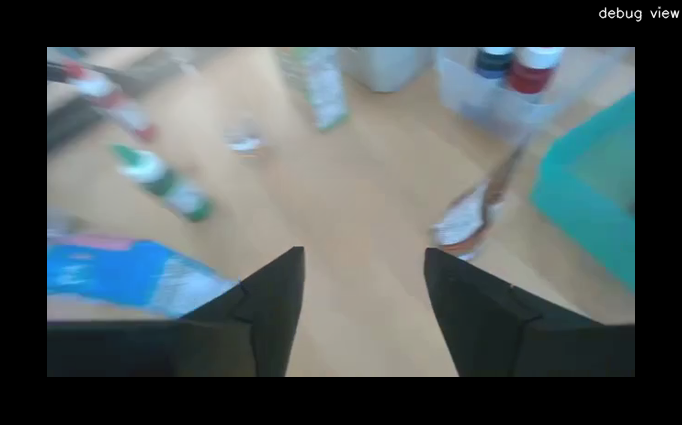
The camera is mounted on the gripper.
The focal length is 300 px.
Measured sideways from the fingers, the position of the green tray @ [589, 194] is six inches to the right.
